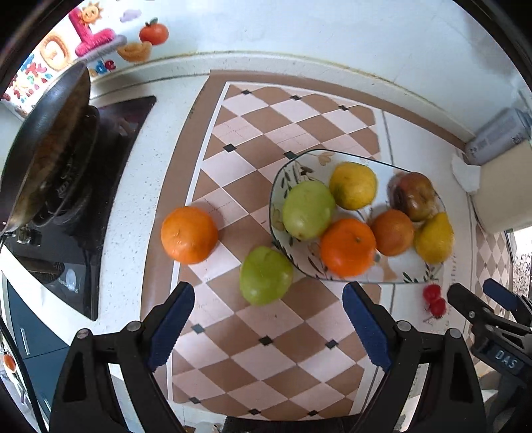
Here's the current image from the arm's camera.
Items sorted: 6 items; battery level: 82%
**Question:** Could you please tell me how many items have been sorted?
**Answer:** 6 items have been sorted.

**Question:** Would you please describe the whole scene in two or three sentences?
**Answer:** A black gripper is held above a white kitchen counter covered partly by a brown and pale checkered mat. A plate with several round fruits sits on the right, while an orange fruit and a green fruit lie on the mat outside it. A dark pan rests on a black cooktop at the left.

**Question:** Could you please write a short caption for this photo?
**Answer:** A robotic gripper reaches over a kitchen counter set with a patterned mat and assorted fruit.

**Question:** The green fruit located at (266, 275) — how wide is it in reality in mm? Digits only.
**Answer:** 52

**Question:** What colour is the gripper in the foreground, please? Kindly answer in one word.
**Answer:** Black

